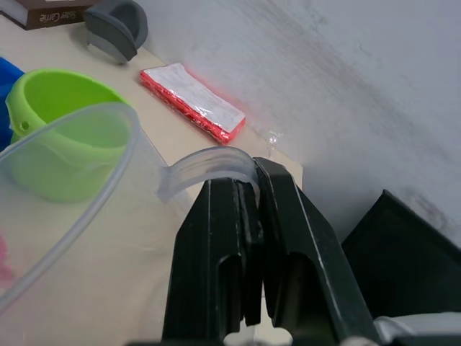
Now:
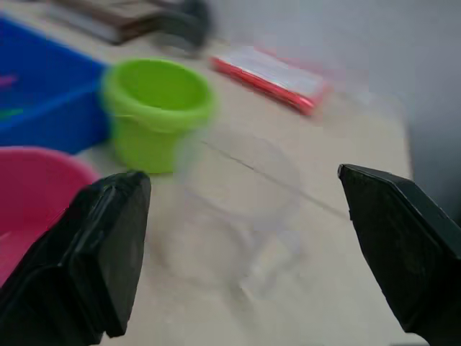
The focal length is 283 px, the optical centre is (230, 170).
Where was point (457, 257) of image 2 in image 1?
on the gripper
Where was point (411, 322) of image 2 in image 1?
on the gripper
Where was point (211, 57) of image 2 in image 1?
[140, 70]
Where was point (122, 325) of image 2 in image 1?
on the gripper
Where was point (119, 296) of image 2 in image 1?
on the gripper
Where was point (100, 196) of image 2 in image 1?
on the gripper
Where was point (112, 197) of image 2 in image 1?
on the gripper
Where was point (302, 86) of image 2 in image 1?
[223, 119]
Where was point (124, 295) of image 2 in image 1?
on the gripper
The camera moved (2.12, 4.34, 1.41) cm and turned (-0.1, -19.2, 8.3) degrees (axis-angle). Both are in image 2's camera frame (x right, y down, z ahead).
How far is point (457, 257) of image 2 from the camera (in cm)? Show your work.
In image 1: it moves with the camera, so can't triangulate
Depth ≈ 5.3 cm
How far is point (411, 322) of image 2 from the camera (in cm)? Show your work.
In image 1: it moves with the camera, so can't triangulate
Depth ≈ 6.5 cm
